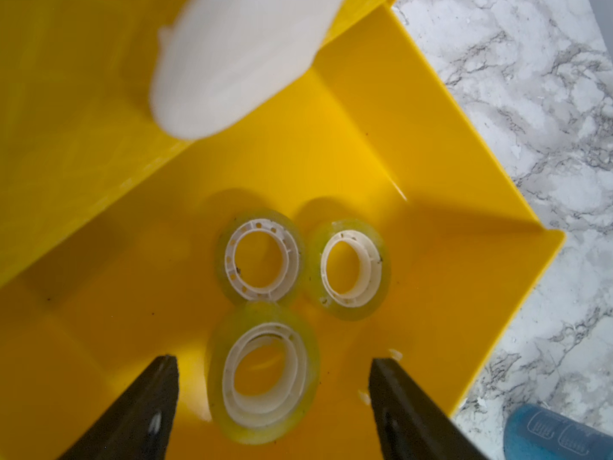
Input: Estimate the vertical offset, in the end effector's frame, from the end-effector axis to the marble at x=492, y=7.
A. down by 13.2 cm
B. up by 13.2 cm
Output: B.
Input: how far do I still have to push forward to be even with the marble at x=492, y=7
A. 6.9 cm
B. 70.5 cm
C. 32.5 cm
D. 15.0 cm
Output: C.
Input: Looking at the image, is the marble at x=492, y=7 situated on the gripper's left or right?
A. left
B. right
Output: B.
